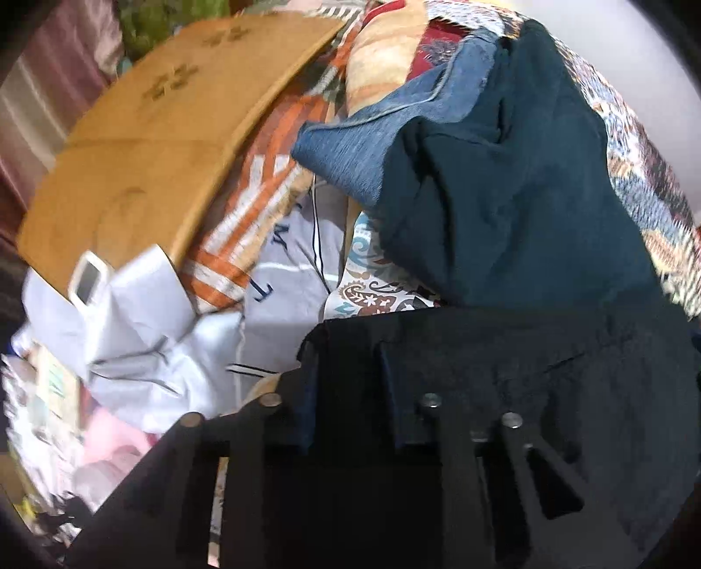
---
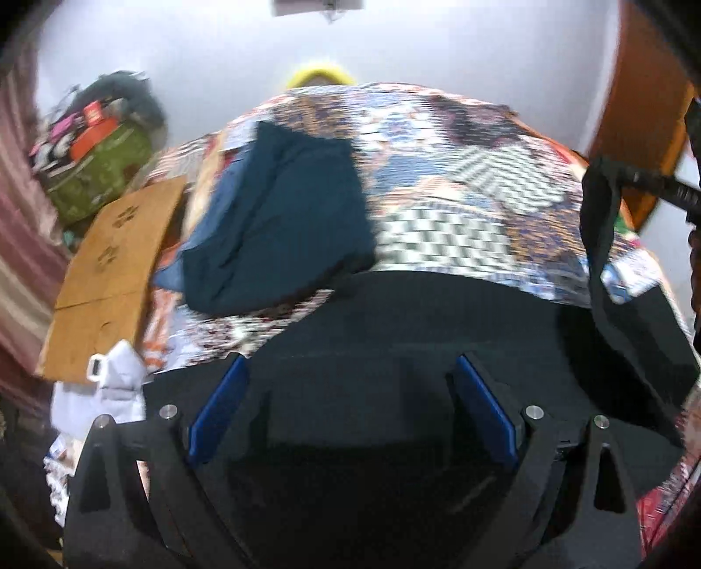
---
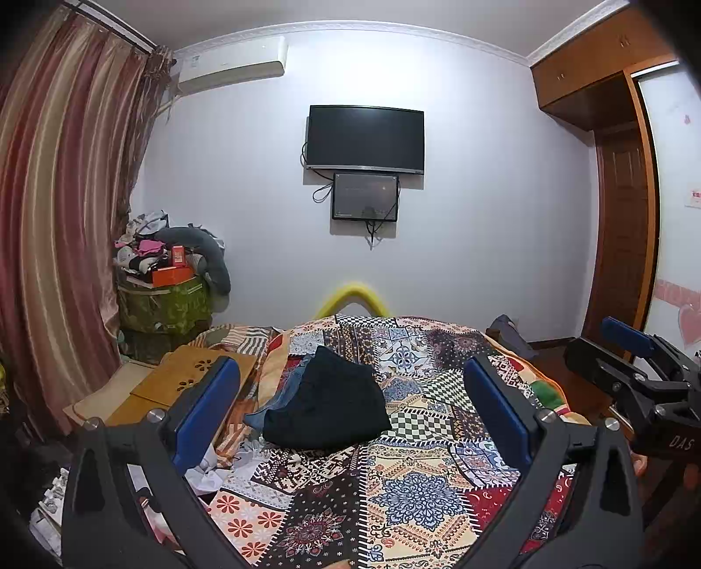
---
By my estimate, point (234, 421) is 23.7 inches from the camera.
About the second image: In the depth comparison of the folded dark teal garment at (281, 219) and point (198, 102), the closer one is the folded dark teal garment at (281, 219).
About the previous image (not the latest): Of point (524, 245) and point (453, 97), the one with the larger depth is point (453, 97).
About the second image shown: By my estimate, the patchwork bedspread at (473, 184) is 13.3 inches from the camera.
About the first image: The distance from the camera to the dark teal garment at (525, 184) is 5.3 inches.
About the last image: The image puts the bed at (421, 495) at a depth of 11.2 inches.
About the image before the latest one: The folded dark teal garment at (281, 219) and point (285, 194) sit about 1.8 inches from each other.
